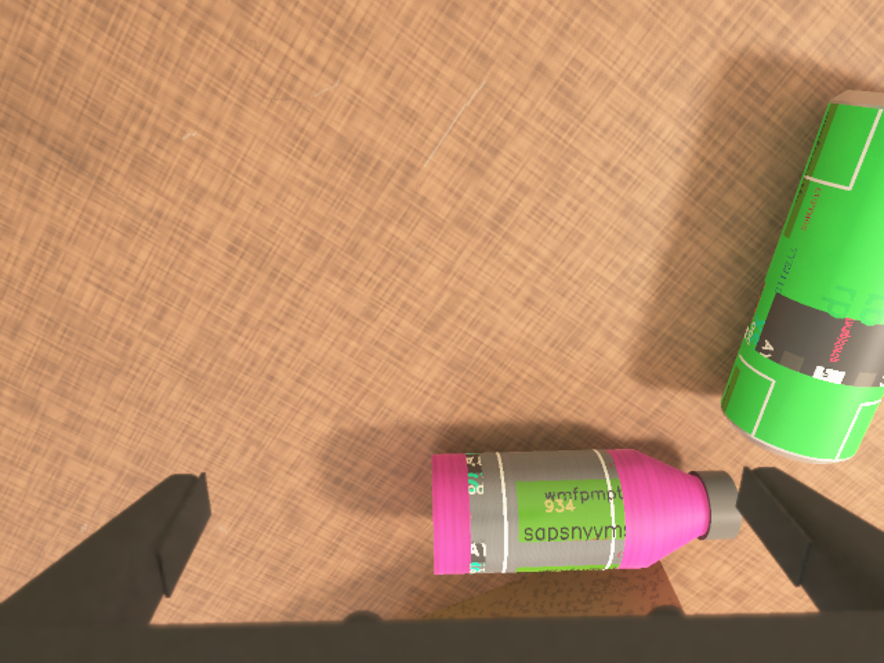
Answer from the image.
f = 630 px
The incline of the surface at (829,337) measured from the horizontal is 32 deg.
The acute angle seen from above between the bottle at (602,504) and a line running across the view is 1 deg.
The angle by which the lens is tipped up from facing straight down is 23 deg.
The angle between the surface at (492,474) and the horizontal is 75 deg.
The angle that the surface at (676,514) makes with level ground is 39 deg.
